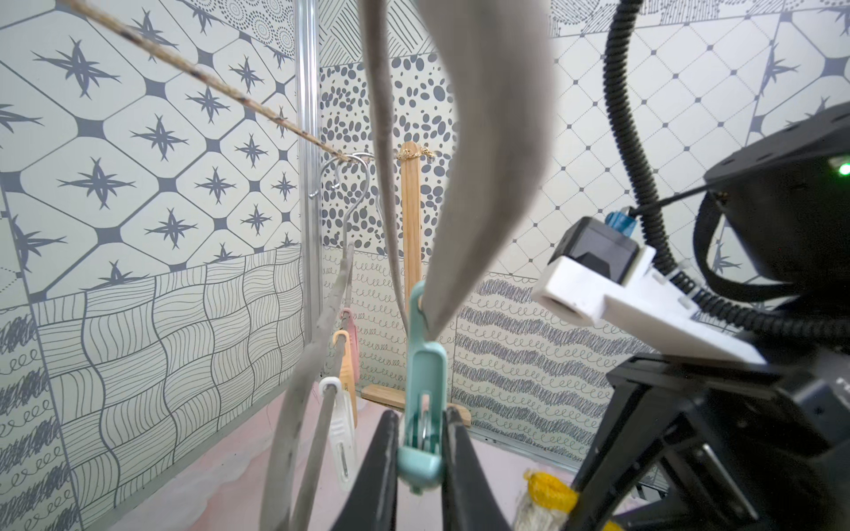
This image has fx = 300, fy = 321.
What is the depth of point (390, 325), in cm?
63.6
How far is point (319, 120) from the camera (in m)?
0.611
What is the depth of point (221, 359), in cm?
50.3
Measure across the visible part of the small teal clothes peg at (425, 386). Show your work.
Real size: about 1.2 cm
Opposite edges: (406, 386), (446, 388)
Size in the image = sqrt((446 - 406)^2 + (388 - 386)^2) = 40 px
